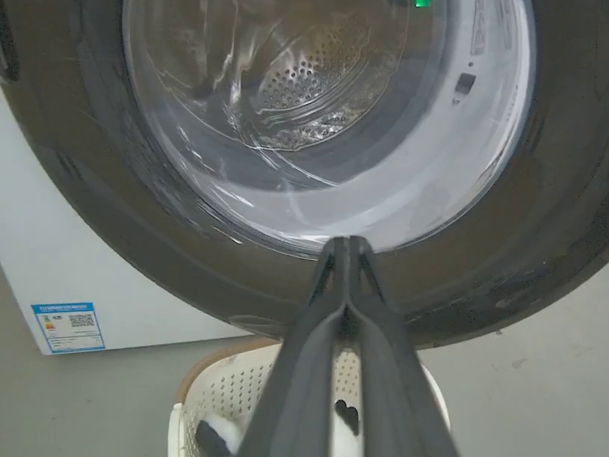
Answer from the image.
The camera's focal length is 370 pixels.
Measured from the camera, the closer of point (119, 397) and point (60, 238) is point (60, 238).
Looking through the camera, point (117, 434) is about 52.7 centimetres away.
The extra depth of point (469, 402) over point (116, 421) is 8.8 centimetres.
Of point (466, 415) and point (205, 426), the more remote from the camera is point (466, 415).
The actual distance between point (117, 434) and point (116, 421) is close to 1.8 centimetres.
